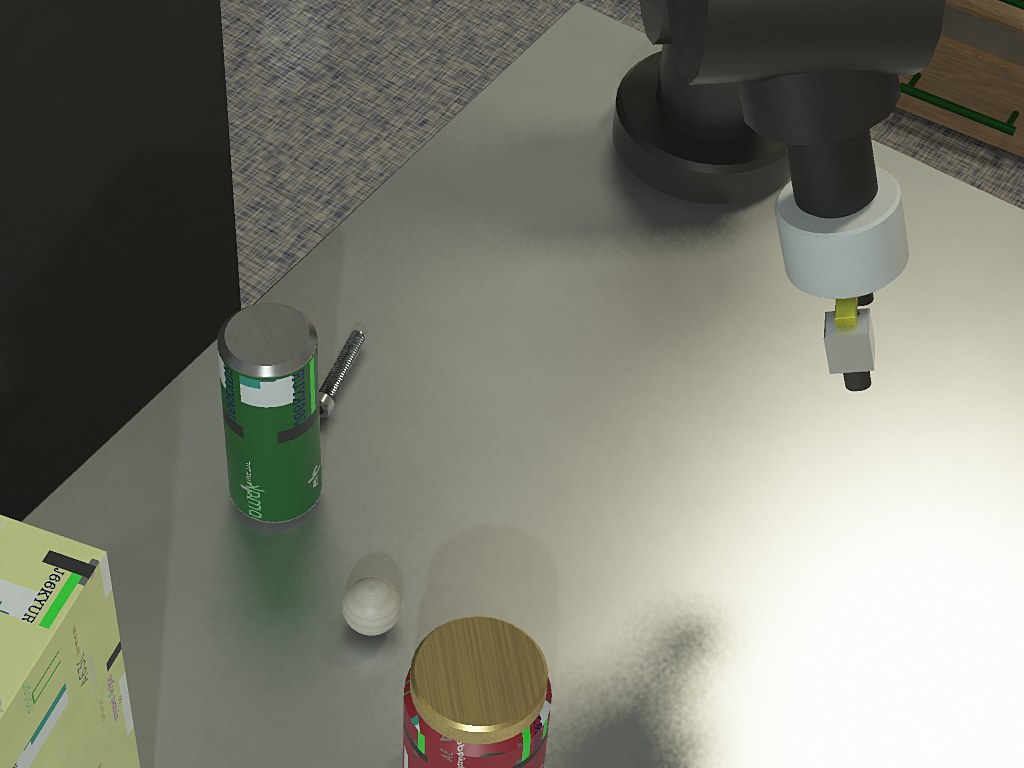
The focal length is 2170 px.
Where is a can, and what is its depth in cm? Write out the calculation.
Pixel: (271, 411)
Edges: (223, 414), (319, 411)
Size in the image = √((319 − 223)² + (414 − 411)²) = 96 px
Real size ≈ 5.2 cm
Distance from the camera = focal length × real size / size in the image = 2170 × 5.2 / 96 = 117.5 cm
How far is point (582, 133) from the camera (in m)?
1.465
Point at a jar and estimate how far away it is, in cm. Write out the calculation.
Pixel: (476, 698)
Edges: (404, 692), (551, 692)
Size in the image = 551 − 404 = 147 px
Real size ≈ 7.3 cm
Distance from the camera = focal length × real size / size in the image = 2170 × 7.3 / 147 = 107.8 cm
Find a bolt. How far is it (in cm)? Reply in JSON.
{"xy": [339, 372], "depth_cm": 130.0}
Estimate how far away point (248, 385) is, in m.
1.145
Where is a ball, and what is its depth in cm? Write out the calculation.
Pixel: (371, 605)
Edges: (345, 618), (397, 592)
Size in the image = √((397 − 345)² + (618 − 592)²) = 58 px
Real size ≈ 3.1 cm
Distance from the camera = focal length × real size / size in the image = 2170 × 3.1 / 58 = 116.0 cm
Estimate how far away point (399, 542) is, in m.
1.233
